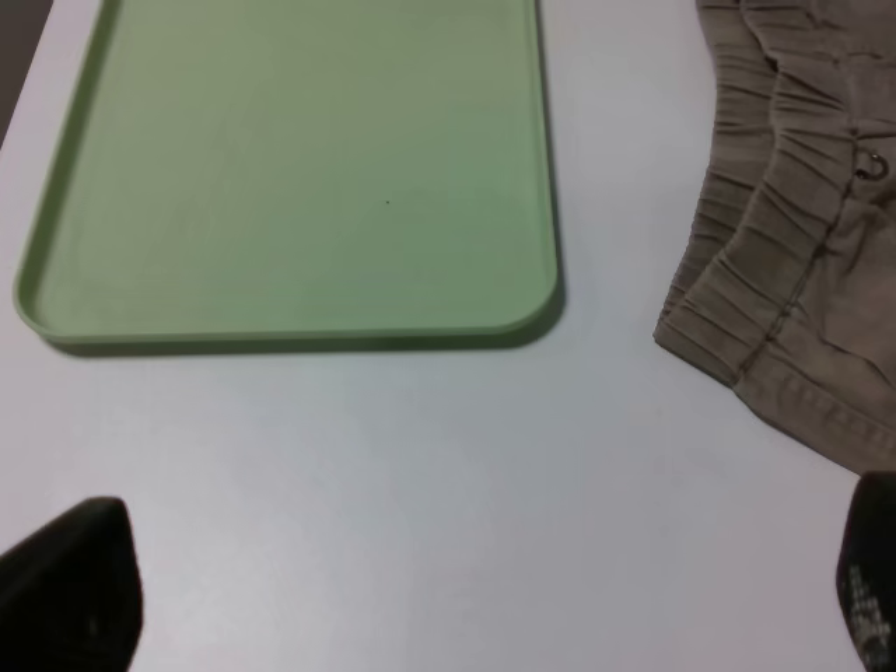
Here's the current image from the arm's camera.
The tray @ (282, 171) lies ahead of the gripper tips, along the gripper axis, by 36 cm.
Measured sideways from the fingers, the position of the tray @ (282, 171) is 10 cm to the left.
